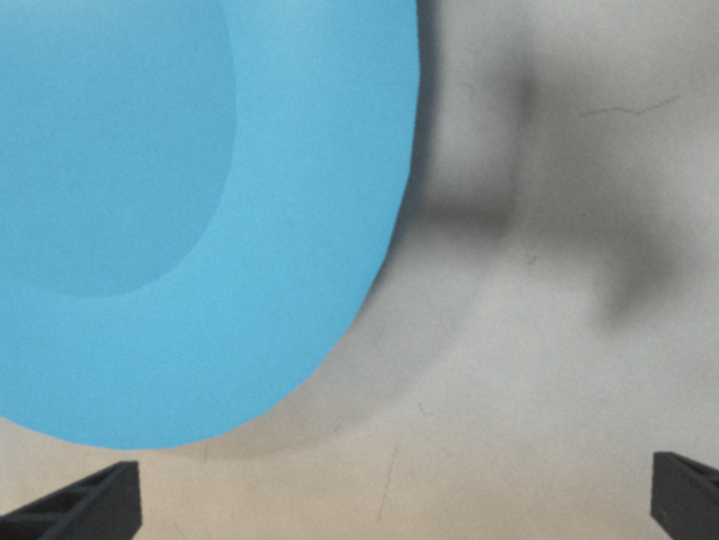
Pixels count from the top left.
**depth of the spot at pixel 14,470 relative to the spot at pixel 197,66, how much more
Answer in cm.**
The spot at pixel 14,470 sits 9 cm further back.

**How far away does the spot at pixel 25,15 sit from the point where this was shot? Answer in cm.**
I'd say 15 cm.

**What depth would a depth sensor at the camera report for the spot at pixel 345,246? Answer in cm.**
Somewhere near 13 cm.

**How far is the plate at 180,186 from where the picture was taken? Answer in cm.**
It's roughly 15 cm from the lens.

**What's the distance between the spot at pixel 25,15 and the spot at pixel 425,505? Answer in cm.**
20 cm

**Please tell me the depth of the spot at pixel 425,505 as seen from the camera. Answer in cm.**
Estimated at 17 cm.

